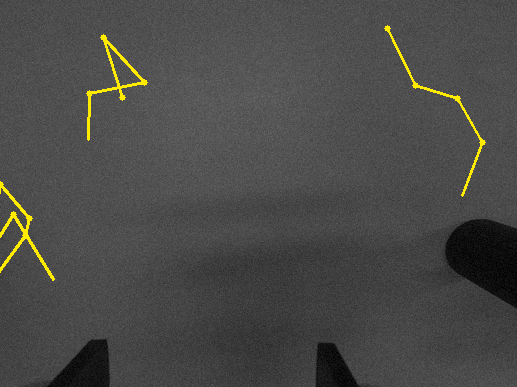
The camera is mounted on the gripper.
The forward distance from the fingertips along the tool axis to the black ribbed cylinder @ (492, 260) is eleven inches.
